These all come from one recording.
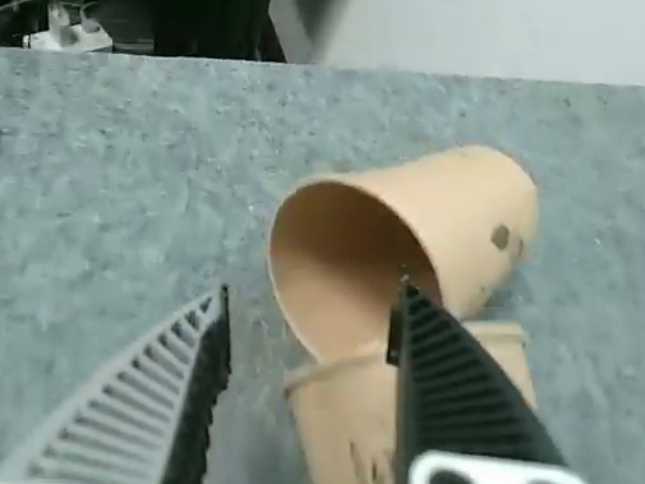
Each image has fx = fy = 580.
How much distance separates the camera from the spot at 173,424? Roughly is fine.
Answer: About 9 centimetres
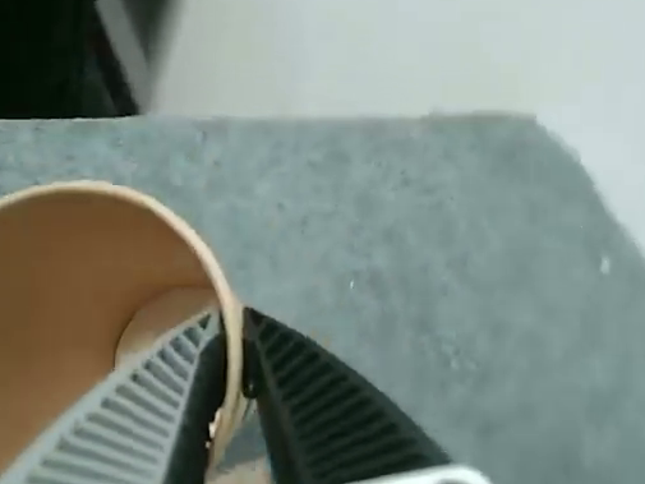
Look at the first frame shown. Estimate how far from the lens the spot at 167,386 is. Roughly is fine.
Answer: About 10 centimetres
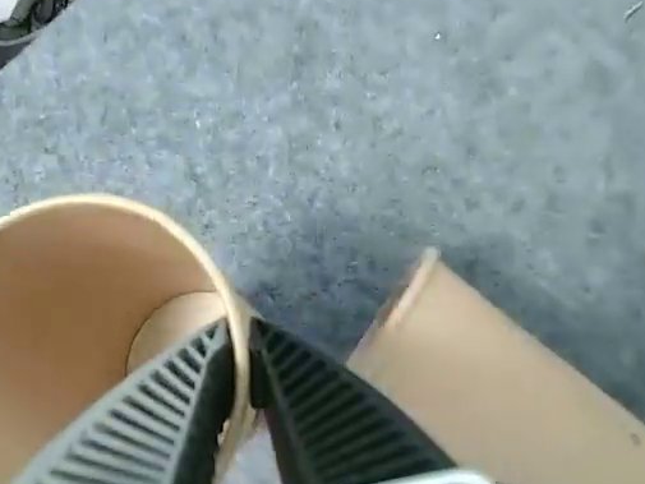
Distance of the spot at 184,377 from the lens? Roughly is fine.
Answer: About 10 centimetres
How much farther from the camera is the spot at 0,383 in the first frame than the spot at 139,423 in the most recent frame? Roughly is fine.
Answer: 10 centimetres
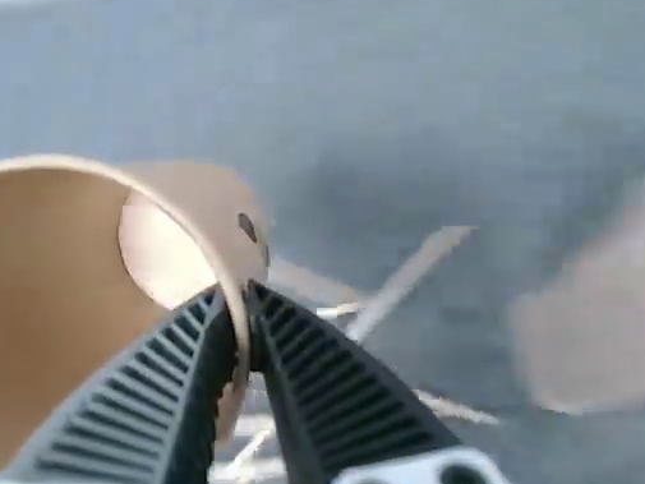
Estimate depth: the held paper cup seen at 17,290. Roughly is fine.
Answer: About 16 centimetres
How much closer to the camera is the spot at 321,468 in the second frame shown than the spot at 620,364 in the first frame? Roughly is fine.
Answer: 20 centimetres
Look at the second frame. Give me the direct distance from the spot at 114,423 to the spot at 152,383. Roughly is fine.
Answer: About 1 centimetre
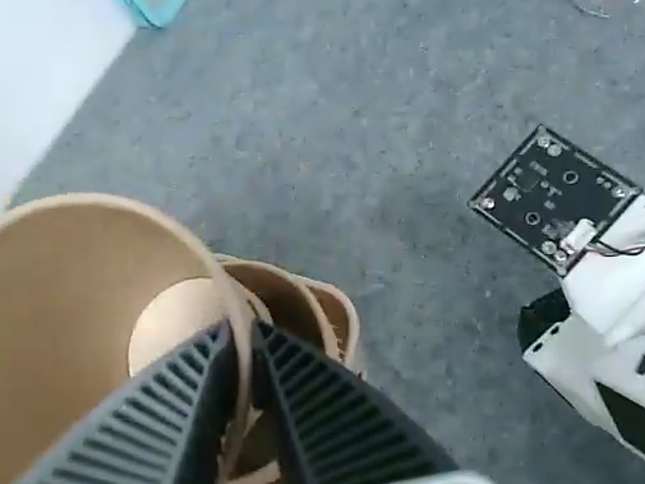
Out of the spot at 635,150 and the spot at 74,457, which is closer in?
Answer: The spot at 74,457
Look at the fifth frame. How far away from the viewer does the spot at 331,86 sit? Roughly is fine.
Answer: About 47 centimetres
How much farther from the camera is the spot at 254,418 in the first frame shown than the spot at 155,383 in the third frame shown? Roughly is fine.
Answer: 11 centimetres
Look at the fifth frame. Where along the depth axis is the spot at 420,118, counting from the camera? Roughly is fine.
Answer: About 45 centimetres
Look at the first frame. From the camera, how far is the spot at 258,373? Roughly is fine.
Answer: About 22 centimetres
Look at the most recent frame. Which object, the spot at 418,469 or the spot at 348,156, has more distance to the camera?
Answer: The spot at 348,156
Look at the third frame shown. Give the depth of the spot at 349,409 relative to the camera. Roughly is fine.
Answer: About 10 centimetres
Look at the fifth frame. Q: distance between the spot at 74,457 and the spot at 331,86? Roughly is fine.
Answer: About 42 centimetres
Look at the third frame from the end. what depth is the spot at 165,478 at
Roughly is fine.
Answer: About 8 centimetres
